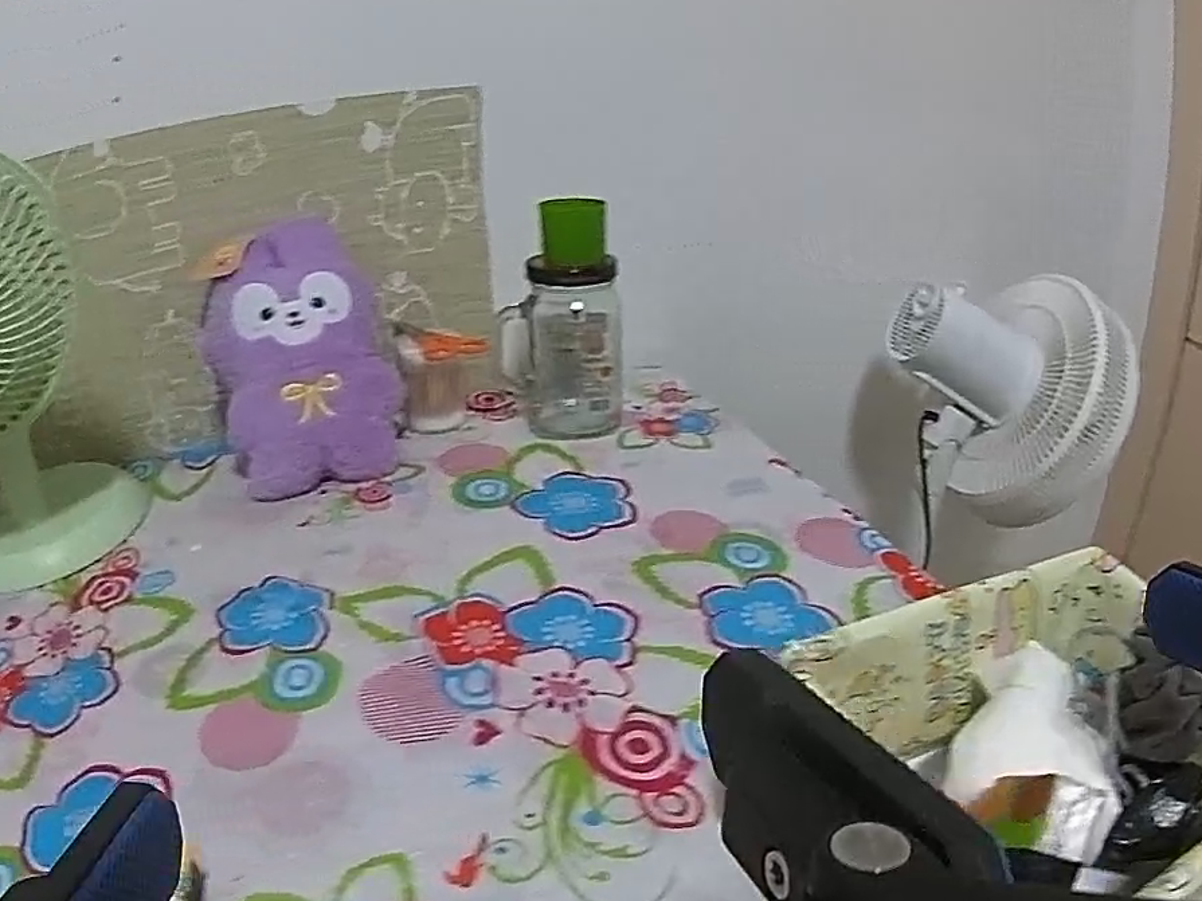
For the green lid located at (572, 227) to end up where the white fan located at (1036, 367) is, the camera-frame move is 50 centimetres to the right, 5 centimetres down and 14 centimetres forward.
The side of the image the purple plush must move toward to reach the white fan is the right.
